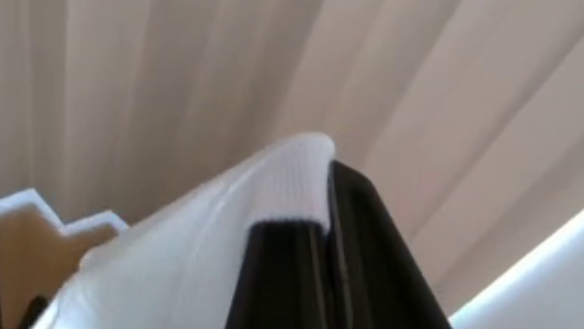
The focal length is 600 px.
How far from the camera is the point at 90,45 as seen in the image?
3.344 feet

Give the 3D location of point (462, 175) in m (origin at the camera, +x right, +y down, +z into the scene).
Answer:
(0.306, 0.021, 1.107)

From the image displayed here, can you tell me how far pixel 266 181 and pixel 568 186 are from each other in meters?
1.070

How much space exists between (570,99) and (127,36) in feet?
2.380

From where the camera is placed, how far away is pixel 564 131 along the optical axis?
3.249 feet

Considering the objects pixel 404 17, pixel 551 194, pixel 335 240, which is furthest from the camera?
pixel 551 194

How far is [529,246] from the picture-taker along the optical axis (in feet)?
3.950

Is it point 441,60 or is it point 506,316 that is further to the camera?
point 506,316

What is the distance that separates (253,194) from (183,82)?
100.9 cm

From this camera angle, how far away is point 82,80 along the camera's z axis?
1.072 meters

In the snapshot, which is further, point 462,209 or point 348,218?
point 462,209

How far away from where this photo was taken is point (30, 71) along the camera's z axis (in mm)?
1142

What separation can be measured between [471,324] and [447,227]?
280mm

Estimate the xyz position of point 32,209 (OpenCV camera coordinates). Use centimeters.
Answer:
(-62.3, 10.7, 142.5)

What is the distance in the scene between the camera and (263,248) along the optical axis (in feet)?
0.337

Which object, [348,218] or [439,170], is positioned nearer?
[348,218]

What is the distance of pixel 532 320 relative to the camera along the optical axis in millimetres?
1146

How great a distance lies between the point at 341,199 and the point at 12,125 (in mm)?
1280

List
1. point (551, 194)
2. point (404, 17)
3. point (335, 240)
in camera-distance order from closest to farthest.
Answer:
1. point (335, 240)
2. point (404, 17)
3. point (551, 194)

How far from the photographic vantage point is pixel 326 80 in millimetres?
1024

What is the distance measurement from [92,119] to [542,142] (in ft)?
2.674

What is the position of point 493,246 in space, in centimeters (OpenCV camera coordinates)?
(40.7, 16.6, 122.9)

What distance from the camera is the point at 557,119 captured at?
3.199 feet
